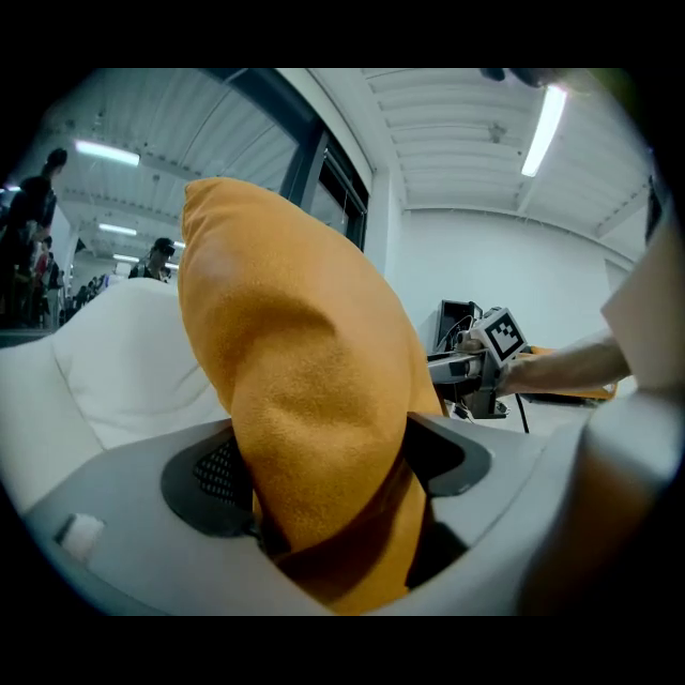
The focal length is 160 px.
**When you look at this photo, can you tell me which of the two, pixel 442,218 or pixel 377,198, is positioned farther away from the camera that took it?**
pixel 442,218

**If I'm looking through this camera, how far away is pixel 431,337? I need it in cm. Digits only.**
217

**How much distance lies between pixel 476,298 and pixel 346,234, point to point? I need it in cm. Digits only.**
200

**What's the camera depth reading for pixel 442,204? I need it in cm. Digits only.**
186

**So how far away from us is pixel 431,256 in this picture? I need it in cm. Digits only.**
212

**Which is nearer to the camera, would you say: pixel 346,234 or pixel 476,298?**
pixel 346,234

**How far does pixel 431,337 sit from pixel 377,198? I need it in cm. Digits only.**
195

